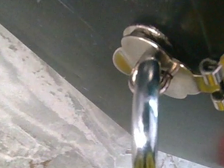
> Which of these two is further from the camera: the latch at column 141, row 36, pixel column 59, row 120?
pixel column 59, row 120
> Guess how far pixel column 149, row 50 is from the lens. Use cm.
approx. 6 centimeters
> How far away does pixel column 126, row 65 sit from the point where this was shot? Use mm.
approx. 74 millimeters
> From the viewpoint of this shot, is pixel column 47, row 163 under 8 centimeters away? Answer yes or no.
no
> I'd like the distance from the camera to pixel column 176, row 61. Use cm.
approx. 6 centimeters
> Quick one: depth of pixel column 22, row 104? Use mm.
approx. 115 millimeters
